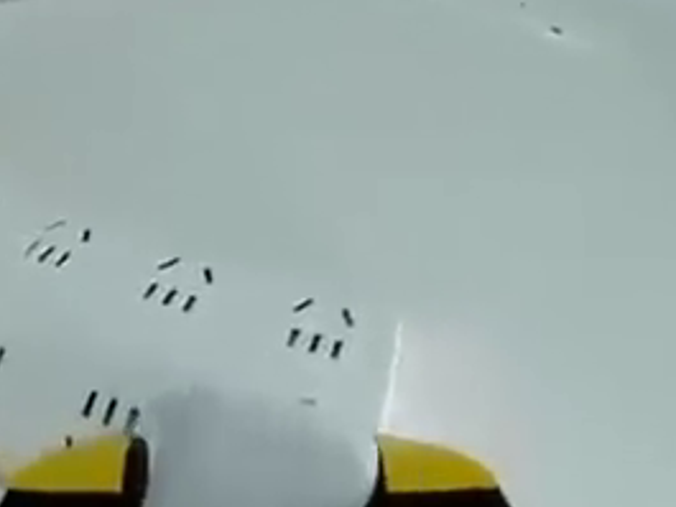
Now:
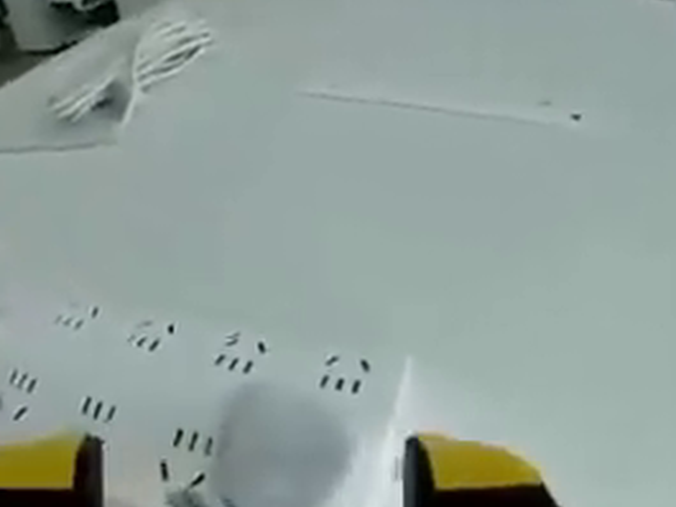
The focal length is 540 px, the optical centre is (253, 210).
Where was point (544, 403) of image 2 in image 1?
[552, 350]
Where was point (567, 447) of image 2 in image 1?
[578, 403]
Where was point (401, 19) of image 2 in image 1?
out of view
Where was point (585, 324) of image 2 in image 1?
[586, 261]
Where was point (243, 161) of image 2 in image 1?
[181, 25]
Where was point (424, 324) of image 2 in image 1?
[413, 241]
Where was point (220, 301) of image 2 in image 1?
[158, 194]
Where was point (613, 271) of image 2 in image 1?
[607, 204]
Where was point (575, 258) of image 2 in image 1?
[568, 183]
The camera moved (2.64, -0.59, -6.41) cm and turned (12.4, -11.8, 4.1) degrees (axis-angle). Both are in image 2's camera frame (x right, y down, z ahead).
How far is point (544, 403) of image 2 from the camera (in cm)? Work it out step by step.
In image 1: (552, 350)
Lens distortion: too large to triangulate
Estimated depth ≈ 20.4 cm
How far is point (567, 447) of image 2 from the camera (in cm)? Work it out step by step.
In image 1: (578, 403)
Lens distortion: too large to triangulate
Estimated depth ≈ 18.4 cm
